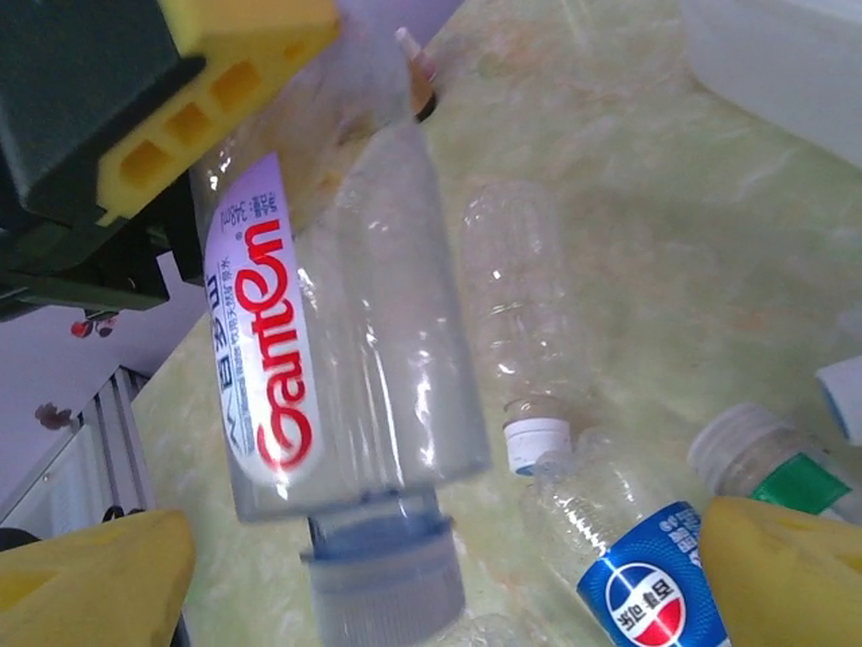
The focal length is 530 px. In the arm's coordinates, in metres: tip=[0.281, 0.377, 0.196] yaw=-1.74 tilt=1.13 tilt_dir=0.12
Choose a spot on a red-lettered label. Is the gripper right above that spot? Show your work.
Red-lettered label: pixel (270, 344)
Spot straight below the gripper: (633, 605)
Error right in the image: about -0.020 m
Error up in the image: about 0.031 m
Image right, in the arm's axes = (cos(yaw), sin(yaw)) = (cos(-1.74), sin(-1.74)) = (-0.168, -0.986)
Image up, in the arm's axes = (-sin(yaw), cos(yaw)) = (0.986, -0.168)
Move = error right * image right + error up * image up = -0.020 * (-0.168, -0.986) + 0.031 * (0.986, -0.168) = (0.034, 0.015) m
New position = tip + move = (0.281, 0.377) + (0.034, 0.015) = (0.315, 0.392) m
Distance to move = sqrt(0.034^2 + 0.015^2) = 0.037 m
Lined up (within 0.02 m)? 0.037 >= 0.02, so no
